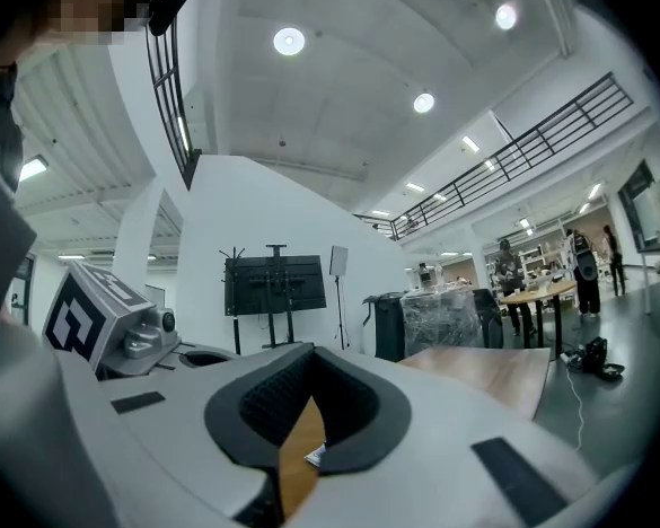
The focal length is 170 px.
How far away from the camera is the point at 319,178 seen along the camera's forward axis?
233.54 inches

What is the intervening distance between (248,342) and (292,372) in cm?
215.1

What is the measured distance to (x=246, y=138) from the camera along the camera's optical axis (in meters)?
3.85

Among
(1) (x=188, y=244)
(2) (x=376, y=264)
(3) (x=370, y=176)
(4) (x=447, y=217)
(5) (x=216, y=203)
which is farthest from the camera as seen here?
(3) (x=370, y=176)

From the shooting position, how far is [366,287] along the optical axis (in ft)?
9.11

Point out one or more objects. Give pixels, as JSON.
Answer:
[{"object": "pack", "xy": [315, 455]}]

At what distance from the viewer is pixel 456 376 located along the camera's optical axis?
468mm

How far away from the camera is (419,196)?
656.1cm

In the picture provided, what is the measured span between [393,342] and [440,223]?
142.39 inches

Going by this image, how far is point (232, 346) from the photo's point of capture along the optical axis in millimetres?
1729

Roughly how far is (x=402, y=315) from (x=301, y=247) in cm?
161.6

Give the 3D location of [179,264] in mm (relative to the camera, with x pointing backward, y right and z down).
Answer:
(-1672, -1866, 15)

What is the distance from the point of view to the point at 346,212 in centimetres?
302.2

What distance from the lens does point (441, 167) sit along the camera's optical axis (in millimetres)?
4834

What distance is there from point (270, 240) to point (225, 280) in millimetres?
811

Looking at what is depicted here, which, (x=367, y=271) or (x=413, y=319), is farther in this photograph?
(x=367, y=271)

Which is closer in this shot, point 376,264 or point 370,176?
point 376,264

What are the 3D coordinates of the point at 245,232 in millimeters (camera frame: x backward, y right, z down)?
(-2112, -1142, -420)
